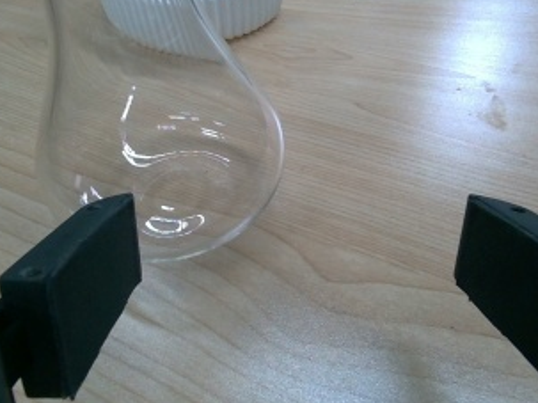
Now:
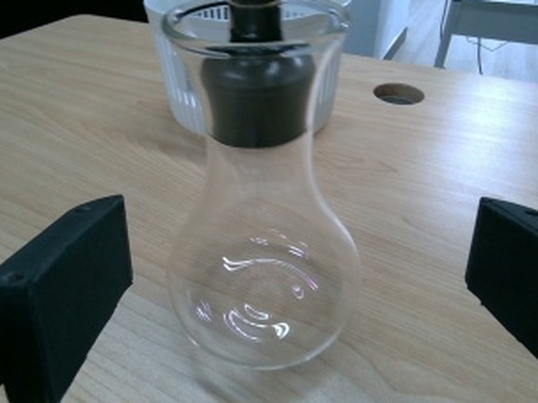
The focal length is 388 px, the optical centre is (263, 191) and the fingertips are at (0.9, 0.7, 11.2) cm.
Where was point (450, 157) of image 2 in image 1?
[417, 41]
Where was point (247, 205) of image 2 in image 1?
[153, 92]
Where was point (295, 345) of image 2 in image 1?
[207, 236]
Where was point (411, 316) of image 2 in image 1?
[354, 201]
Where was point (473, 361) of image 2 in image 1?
[425, 243]
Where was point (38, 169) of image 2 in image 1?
out of view
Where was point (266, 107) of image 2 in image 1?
out of view
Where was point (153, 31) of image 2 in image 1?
out of view
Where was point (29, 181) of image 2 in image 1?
out of view
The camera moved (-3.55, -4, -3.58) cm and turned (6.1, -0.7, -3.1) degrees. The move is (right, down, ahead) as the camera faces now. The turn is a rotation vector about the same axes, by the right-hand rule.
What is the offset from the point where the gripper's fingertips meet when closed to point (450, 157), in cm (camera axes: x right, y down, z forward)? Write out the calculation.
Same point in image 1: (417, 41)
Lens distortion: small
Without the rotation = (417, 41) rotated by (-6.1, 0.7, 3.1) degrees = (424, 94)
Parallax in y = 94 - 157 = -63 px
Pixels from centre = 94 - 191 = -97 px
Depth = (focal length · move down - pixels from centre · move ahead) / parallax = (388 · (-4) - (-97) · (-3.58)) / (-63) = (-1552 - 347.26) / (-63) = -1899.26 / (-63) = 30.1 cm
Right of the camera = (x - centre x) · depth / focal length = (450 - 263) · 30.1 / 388 = 14.5 cm
Down from the camera = (y - centre y) · depth / focal length = (157 - 191) · 30.1 / 388 = -2.6 cm
From the fingertips = (right, down, depth) - fingertips = (14.5, -2.6, 30.1) - (0.9, 0.7, 11.2) = (13.6, -3.3, 18.9) cm
Would the fingertips close on that exact spot? no
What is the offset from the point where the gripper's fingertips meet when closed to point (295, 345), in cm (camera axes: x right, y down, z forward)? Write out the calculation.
Same point in image 1: (207, 236)
Lens distortion: small
Without the rotation = (207, 236) rotated by (-6.1, 0.7, 3.1) degrees = (207, 275)
Parallax in x = 207 - 295 = -88 px
Pixels from centre = 207 - 263 = -56 px
Depth = (focal length · move right - pixels from centre · move ahead) / parallax = (388 · (-3.55) - (-56) · (-3.58)) / (-88) = (-1377.4 - 200.48) / (-88) = -1577.88 / (-88) = 17.9 cm
Right of the camera = (x - centre x) · depth / focal length = (295 - 263) · 17.9 / 388 = 1.5 cm
Down from the camera = (y - centre y) · depth / focal length = (345 - 191) · 17.9 / 388 = 7.1 cm
From the fingertips = (right, down, depth) - fingertips = (1.5, 7.1, 17.9) - (0.9, 0.7, 11.2) = (0.6, 6.4, 6.7) cm
Would the fingertips close on that exact spot? no
